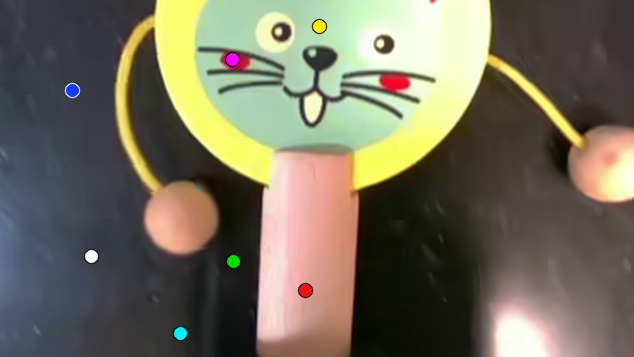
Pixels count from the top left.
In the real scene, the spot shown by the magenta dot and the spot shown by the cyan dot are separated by 51 millimeters, point to point.
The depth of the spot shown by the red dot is 76 millimeters.
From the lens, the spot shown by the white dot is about 98 millimeters away.
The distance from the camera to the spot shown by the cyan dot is 99 millimeters.
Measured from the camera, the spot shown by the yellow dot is 73 millimeters away.
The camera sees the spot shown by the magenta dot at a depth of 76 millimeters.
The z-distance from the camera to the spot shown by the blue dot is 94 millimeters.
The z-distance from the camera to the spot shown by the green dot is 97 millimeters.
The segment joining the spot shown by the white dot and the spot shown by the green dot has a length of 25 millimeters.
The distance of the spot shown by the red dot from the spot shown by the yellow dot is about 35 millimeters.
